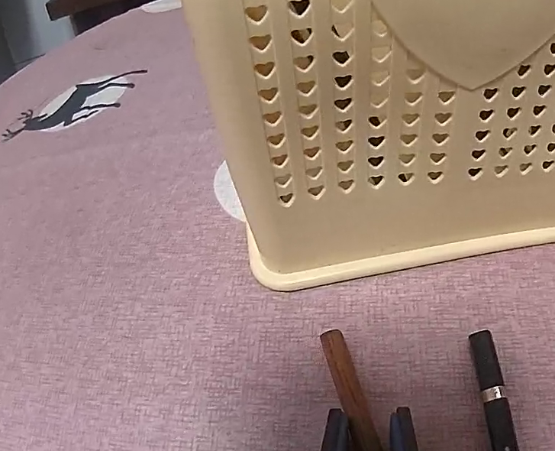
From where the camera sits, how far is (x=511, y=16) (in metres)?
0.093

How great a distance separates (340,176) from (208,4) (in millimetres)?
62

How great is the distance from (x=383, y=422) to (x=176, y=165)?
15.4 cm

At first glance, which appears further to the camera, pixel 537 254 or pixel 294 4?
pixel 537 254

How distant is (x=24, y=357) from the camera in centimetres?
16.0

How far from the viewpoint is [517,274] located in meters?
0.149

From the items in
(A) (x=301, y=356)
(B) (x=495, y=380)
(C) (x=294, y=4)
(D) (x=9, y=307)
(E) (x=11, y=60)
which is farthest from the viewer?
(E) (x=11, y=60)

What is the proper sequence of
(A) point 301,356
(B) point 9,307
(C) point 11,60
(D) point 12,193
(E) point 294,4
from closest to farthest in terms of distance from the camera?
(E) point 294,4, (A) point 301,356, (B) point 9,307, (D) point 12,193, (C) point 11,60

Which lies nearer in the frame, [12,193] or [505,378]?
[505,378]

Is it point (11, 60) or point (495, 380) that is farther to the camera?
point (11, 60)

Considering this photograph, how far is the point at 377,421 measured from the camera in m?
0.121

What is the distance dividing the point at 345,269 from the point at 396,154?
47 mm

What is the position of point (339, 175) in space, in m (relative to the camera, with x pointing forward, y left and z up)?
(0.131, -0.017, 0.014)

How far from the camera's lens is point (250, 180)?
13.0 cm

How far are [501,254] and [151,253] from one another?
0.135 meters

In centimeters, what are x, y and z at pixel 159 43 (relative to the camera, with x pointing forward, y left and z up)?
(35.2, 10.0, 14.8)

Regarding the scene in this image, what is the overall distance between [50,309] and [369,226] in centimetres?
13.0

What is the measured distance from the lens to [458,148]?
4.90 inches

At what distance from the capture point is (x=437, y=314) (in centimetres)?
14.3

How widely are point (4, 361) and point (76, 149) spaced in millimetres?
136

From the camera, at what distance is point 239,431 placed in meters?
0.127

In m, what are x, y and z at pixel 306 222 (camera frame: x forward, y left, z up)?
(0.143, -0.009, 0.001)

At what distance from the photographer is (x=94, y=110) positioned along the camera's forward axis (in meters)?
0.288
